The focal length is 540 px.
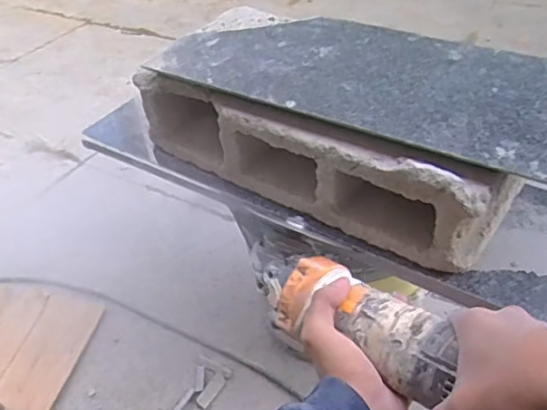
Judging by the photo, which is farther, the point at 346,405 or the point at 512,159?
the point at 512,159

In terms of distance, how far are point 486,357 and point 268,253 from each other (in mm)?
213

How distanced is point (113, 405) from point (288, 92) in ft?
1.748

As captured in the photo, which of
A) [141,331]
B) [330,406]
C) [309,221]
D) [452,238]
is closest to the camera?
[330,406]

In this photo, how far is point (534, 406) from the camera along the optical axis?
29.9 centimetres

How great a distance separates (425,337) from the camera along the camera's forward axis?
37.9 centimetres

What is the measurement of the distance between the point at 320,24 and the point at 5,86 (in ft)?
4.038

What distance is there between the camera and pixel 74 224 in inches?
42.67

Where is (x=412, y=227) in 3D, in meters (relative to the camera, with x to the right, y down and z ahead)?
(0.121, 0.019, 0.472)

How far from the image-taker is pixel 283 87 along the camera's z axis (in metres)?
0.511

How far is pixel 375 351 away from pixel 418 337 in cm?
3.4

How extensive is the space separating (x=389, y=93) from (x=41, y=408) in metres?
0.642

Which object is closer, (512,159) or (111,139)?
(512,159)

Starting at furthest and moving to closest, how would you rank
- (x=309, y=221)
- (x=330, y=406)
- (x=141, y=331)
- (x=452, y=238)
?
(x=141, y=331) → (x=309, y=221) → (x=452, y=238) → (x=330, y=406)

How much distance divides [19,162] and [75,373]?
0.627 m

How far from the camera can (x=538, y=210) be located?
20.92 inches

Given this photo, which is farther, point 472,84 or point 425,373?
point 472,84

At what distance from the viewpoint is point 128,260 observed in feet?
3.327

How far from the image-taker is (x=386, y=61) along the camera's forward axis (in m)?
0.535

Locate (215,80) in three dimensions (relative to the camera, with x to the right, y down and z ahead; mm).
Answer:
(-58, -124, 539)

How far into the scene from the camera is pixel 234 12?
68.5 cm

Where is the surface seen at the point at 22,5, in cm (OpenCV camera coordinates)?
(-94.0, -74.5, 201.6)

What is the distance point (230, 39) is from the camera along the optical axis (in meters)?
0.592
